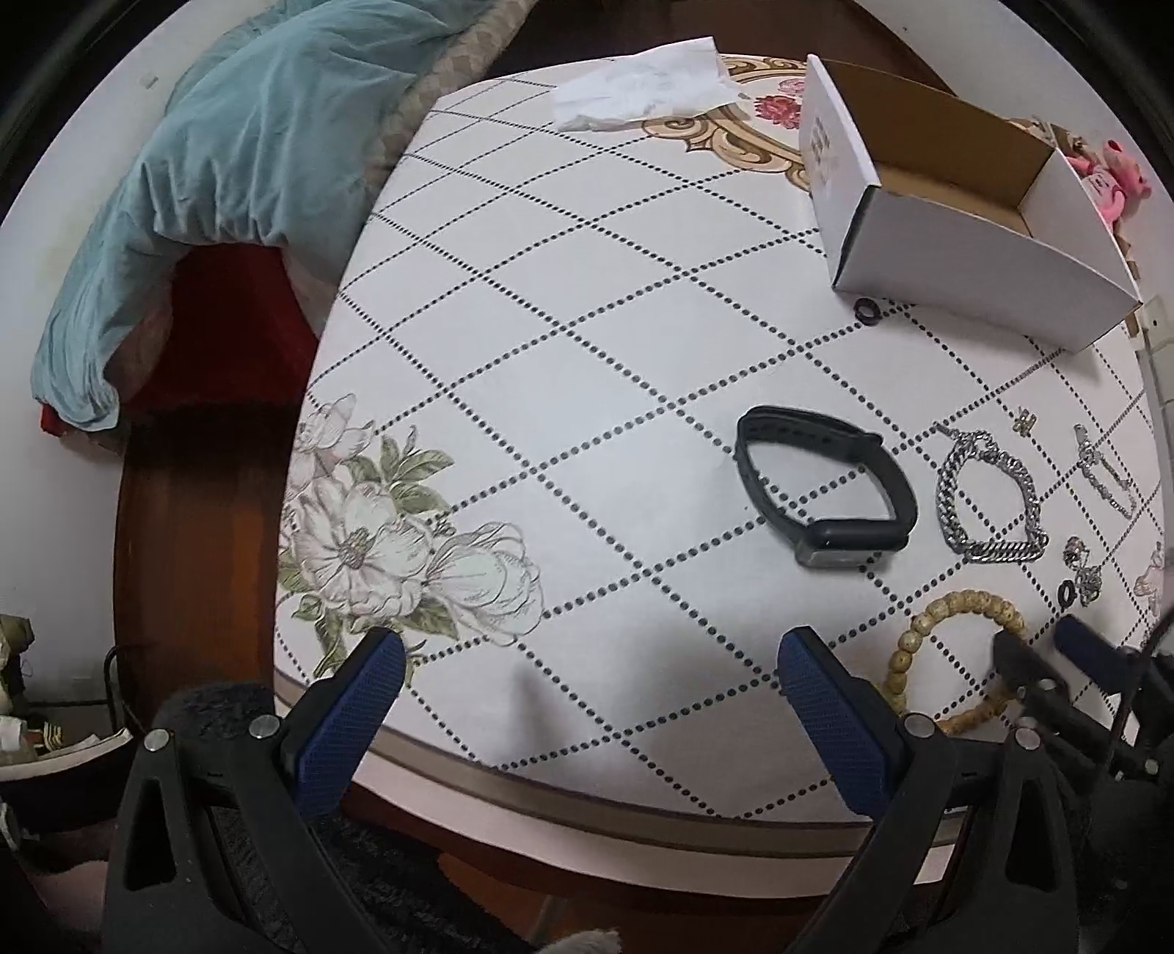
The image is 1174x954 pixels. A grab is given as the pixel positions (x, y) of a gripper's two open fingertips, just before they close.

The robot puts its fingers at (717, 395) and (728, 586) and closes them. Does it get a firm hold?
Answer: No

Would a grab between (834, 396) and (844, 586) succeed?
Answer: Yes

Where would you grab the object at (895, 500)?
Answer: [[817, 593], [825, 391]]

